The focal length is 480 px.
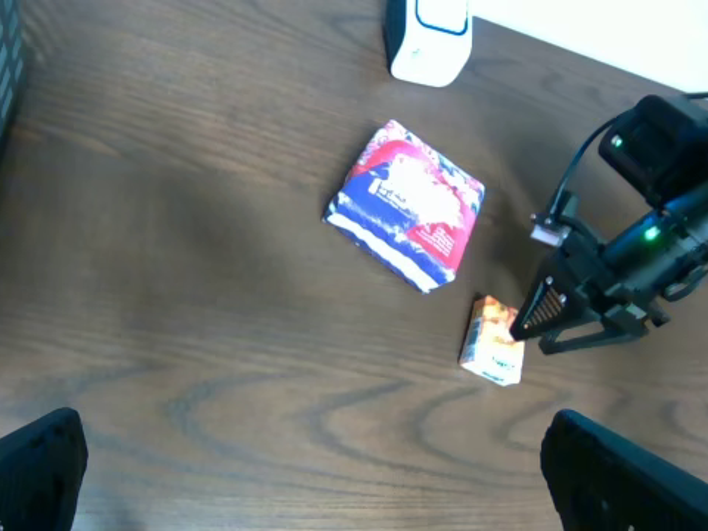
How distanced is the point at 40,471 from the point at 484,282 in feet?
1.645

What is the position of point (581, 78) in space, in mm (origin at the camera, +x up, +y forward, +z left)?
(287, 763, -347)

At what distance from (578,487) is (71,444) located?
0.094m

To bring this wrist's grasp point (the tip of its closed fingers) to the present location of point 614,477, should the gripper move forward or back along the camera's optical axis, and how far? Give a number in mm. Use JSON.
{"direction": "back", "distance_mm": 18}

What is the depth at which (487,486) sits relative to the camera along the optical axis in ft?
1.497

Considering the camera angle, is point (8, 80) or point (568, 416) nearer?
point (568, 416)

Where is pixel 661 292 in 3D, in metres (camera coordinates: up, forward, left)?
(-0.022, 0.404, -0.245)

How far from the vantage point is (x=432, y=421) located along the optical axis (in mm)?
454

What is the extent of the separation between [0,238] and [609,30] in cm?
82.0

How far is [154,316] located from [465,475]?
12.33 inches

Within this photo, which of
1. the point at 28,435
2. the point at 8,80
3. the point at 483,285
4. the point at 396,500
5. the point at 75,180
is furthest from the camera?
the point at 483,285

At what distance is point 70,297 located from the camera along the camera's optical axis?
0.352m

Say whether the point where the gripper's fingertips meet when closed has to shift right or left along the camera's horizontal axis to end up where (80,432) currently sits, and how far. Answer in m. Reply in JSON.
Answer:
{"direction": "left", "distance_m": 0.045}

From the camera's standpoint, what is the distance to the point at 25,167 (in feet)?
1.208

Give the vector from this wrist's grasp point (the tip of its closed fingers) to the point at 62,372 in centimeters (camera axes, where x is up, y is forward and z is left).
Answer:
(-4.5, 23.9, 20.5)

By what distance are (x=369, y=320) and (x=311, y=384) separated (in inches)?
3.35

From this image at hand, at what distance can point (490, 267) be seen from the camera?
550 millimetres

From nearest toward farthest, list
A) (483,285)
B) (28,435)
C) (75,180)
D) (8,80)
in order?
(28,435) < (8,80) < (75,180) < (483,285)

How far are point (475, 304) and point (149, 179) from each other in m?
0.344

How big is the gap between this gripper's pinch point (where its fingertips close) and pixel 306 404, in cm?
32.5

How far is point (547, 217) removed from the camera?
18.42 inches

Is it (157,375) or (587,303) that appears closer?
(157,375)

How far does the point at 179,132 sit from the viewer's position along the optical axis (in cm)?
43.8

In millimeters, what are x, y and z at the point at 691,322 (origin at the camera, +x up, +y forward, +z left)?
(-75, 672, -445)

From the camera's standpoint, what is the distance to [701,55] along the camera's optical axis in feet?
2.597

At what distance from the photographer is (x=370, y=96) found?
56.0 centimetres

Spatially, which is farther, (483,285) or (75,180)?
(483,285)
